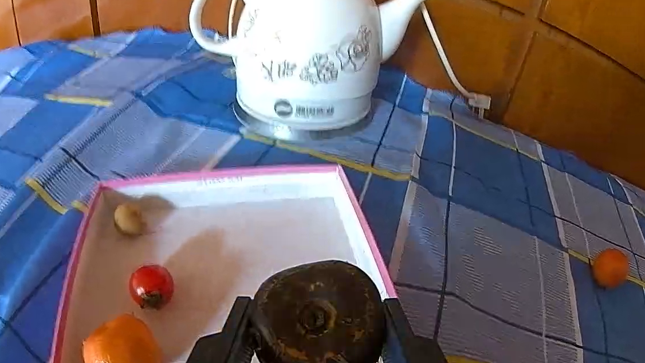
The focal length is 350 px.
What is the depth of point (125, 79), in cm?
41.5
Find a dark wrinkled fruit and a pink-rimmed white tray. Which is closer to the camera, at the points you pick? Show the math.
Dark wrinkled fruit: at (319, 315), depth ≈ 10.1 cm
Pink-rimmed white tray: at (224, 229), depth ≈ 24.6 cm
Depths: 10.1 < 24.6
Closer to the camera: dark wrinkled fruit
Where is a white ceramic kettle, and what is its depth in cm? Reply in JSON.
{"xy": [310, 45], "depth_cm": 27.7}
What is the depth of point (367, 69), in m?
0.309
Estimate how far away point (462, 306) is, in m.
0.219
